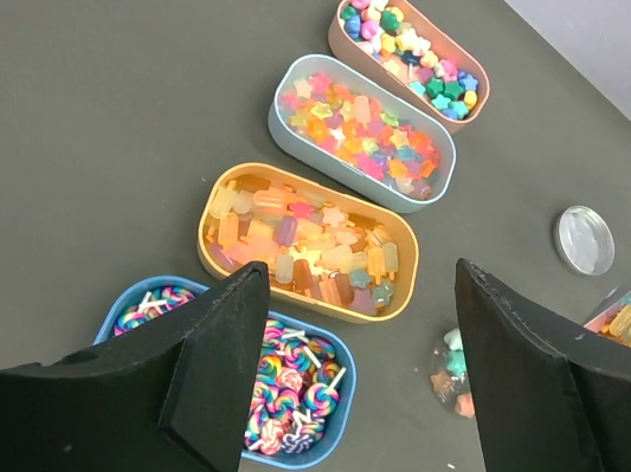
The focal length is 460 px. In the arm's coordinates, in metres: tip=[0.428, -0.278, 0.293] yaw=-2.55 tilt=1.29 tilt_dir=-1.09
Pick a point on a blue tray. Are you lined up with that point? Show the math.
Blue tray: at (326, 445)
Spot straight below the gripper: (249, 354)
Offset right in the image ≈ 0.060 m
Offset up in the image ≈ -0.068 m
Image right, in the arm's axes = (cos(yaw), sin(yaw)) = (cos(-2.55), sin(-2.55)) = (-0.830, -0.558)
Image up, in the arm's axes = (-sin(yaw), cos(yaw)) = (0.558, -0.830)
Move = offset right · image right + offset up · image up = 0.060 · (-0.830, -0.558) + (-0.068) · (0.558, -0.830) = (-0.088, 0.023) m
Goal = tip + move = (0.428, -0.278) + (-0.088, 0.023) = (0.340, -0.255) m
Length of the move = √((-0.088)² + 0.023²) = 0.091 m
Lined up (within 0.02 m)? 0.091 ≥ 0.02, so no
